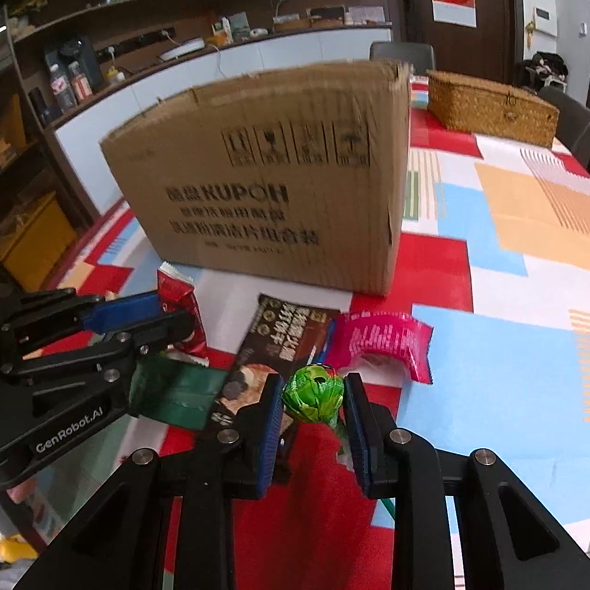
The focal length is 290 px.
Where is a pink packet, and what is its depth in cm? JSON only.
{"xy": [401, 337], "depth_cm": 15.9}
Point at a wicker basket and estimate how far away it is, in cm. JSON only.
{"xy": [466, 103], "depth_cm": 35.6}
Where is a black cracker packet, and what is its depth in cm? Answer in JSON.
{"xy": [286, 335], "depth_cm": 19.0}
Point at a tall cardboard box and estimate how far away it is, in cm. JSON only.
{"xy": [271, 173], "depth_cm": 15.0}
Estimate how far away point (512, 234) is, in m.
0.238
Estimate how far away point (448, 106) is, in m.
0.380
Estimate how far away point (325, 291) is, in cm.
22.8
